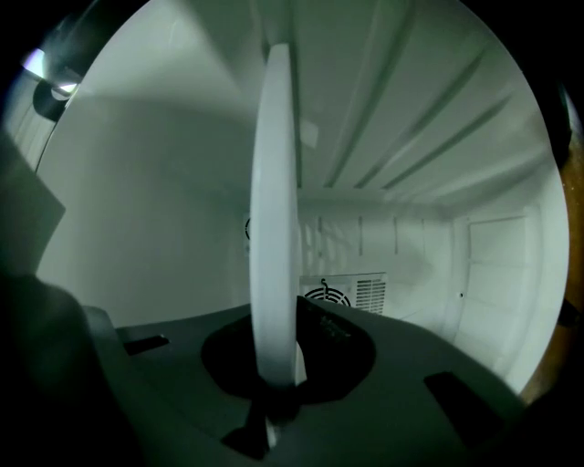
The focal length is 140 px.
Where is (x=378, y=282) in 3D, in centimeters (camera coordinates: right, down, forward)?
(13.3, 7.8, 18.1)

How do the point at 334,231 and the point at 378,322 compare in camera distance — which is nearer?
the point at 378,322

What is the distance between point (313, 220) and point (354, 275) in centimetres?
10.0

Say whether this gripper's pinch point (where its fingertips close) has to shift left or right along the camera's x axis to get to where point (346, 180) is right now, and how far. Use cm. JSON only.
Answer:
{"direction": "right", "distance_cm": 6.9}

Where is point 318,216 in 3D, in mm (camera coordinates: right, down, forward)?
(39, -20, 195)

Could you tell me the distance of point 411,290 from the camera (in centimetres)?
17.6

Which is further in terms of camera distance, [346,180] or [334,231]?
[334,231]

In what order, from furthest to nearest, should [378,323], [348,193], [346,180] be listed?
[348,193]
[346,180]
[378,323]

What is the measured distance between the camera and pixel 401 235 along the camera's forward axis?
18.4cm

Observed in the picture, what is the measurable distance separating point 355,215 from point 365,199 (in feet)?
0.092

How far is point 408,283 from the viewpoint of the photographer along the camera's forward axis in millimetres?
178

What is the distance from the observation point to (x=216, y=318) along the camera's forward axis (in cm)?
6.1

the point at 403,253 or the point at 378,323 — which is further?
the point at 403,253

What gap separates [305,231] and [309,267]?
52mm

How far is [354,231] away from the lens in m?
0.190

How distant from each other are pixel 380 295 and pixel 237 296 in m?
0.214

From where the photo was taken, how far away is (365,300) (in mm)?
179

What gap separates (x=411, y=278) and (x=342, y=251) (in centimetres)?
13.6

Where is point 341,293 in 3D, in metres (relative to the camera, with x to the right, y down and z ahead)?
(0.073, 0.090, 0.181)

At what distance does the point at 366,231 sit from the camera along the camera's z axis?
7.41 inches

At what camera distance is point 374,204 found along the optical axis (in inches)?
7.42

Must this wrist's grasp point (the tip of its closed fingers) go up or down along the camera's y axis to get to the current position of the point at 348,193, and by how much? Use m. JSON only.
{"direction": "up", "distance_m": 0.101}

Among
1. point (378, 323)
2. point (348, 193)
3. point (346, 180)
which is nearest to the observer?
point (378, 323)

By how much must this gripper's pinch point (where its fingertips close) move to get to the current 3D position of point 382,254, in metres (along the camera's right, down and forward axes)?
(0.146, -0.018, 0.078)

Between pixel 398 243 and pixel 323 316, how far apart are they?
189mm

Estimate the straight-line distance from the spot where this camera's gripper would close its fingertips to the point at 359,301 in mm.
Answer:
141

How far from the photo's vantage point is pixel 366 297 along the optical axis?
0.180 meters
